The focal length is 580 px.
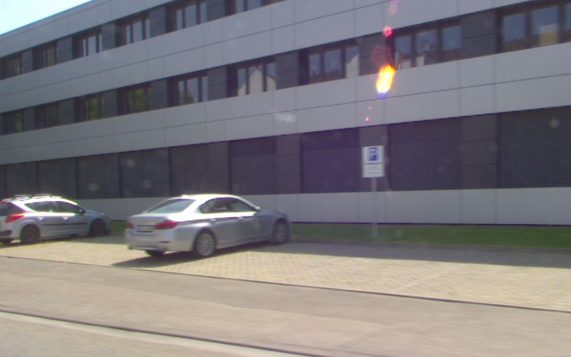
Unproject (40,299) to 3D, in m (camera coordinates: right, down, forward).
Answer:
(-3.94, 1.90, 9.69)

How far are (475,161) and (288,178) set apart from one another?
25.6 feet

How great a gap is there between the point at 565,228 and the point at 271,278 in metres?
9.99

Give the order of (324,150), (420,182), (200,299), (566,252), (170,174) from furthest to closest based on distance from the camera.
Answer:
(170,174) > (324,150) > (420,182) > (566,252) > (200,299)

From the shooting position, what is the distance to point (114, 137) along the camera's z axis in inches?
1195

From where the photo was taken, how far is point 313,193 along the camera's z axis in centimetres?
2229

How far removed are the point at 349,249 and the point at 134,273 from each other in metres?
5.29

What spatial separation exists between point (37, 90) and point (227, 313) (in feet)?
103

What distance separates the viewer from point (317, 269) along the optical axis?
1149cm

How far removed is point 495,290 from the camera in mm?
8377

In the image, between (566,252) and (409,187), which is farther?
(409,187)

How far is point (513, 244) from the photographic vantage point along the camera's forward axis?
12711 millimetres

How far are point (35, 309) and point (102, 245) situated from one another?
9.96 m

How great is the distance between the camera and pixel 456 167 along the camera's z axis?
18413mm

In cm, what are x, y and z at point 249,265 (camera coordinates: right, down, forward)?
(-75, 181, 1248)

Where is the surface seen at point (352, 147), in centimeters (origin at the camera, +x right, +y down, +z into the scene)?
(251, -111, 2116)

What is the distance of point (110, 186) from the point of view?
30883mm

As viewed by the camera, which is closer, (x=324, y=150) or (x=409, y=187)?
(x=409, y=187)

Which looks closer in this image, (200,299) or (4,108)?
(200,299)

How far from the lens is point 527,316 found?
6850 mm

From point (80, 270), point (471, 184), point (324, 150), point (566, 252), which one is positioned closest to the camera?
point (566, 252)

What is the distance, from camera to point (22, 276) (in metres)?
12.6

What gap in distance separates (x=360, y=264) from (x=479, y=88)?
8.63m
